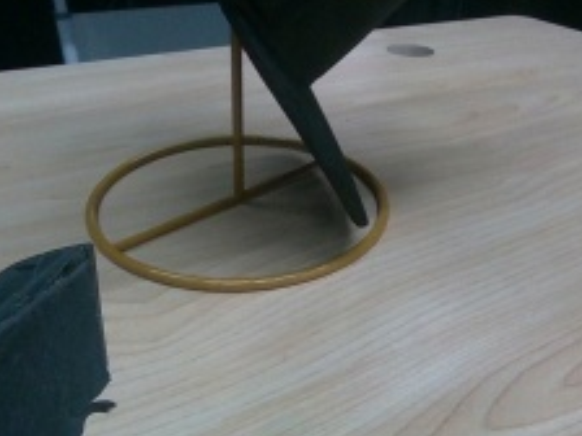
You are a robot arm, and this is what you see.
camera to the spot at pixel <526, 424> distance pls
A. 18.5 centimeters
B. 40.2 centimeters
Answer: A
From where this photo was taken, how far away is the spot at pixel <461, 276>?
A. 25.6 centimeters
B. 43.1 centimeters
C. 15.3 centimeters
D. 9.1 centimeters
Answer: A
Estimate how far from the lens the spot at pixel <378, 68> is.
A. 53.7 centimeters
B. 448.4 centimeters
C. 221.0 centimeters
D. 108.9 centimeters
Answer: A
The spot at pixel <523, 343> and the spot at pixel <87, 94>: how much farther off is the second one?
A. 24.6 centimeters
B. 14.2 centimeters
Answer: A
